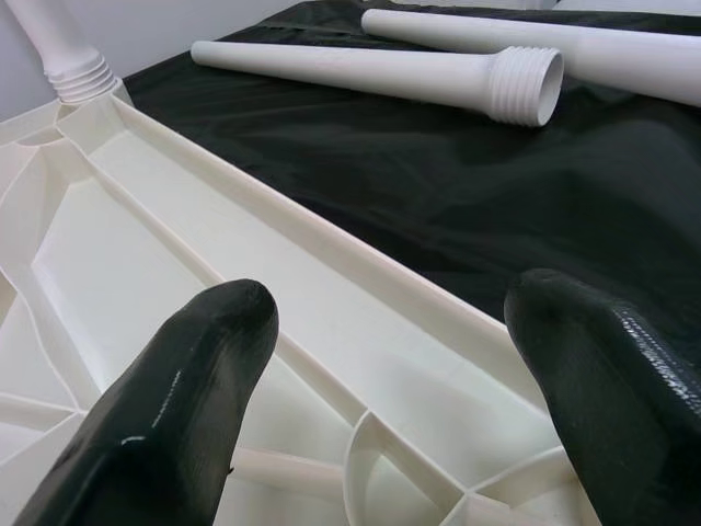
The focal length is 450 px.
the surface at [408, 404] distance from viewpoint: 0.149 m
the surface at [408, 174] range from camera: 0.278 m
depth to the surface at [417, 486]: 0.133 m
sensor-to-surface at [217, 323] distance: 0.074 m
